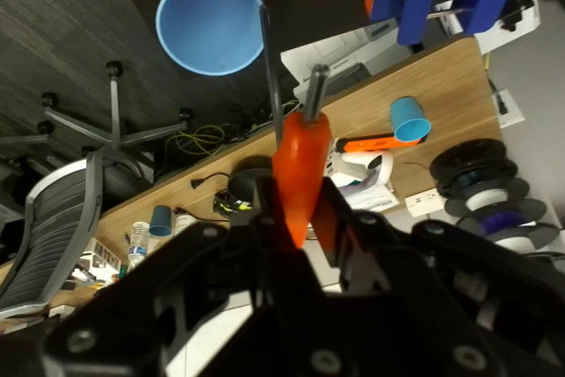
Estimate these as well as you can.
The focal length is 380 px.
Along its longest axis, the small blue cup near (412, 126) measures 10.0 cm.
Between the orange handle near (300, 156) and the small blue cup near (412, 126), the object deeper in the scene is the small blue cup.
